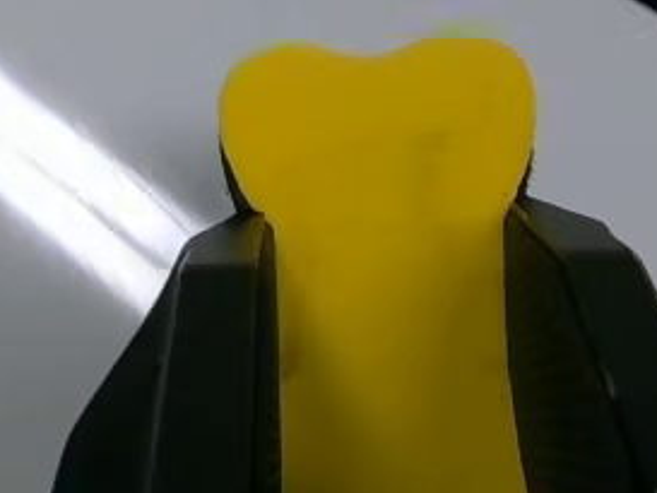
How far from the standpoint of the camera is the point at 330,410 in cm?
9.6

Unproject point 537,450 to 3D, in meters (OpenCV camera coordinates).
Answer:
(0.019, 0.018, 0.087)

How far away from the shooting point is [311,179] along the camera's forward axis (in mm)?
101

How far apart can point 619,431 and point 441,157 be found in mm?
42

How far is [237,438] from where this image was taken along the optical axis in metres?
0.066

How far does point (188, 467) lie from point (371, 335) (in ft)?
0.116

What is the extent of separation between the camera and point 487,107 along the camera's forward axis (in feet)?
0.340

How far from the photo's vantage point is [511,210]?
0.321ft

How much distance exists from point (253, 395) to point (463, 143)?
0.044 meters

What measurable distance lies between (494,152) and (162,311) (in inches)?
1.65

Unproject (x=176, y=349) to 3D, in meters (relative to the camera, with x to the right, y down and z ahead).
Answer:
(-0.011, 0.008, 0.072)

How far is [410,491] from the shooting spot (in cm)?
9.4

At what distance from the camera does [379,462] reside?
95 millimetres

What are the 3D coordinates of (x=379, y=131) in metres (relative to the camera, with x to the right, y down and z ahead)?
(0.005, -0.013, 0.103)

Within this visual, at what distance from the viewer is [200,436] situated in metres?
0.066

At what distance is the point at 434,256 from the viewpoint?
9.8 cm
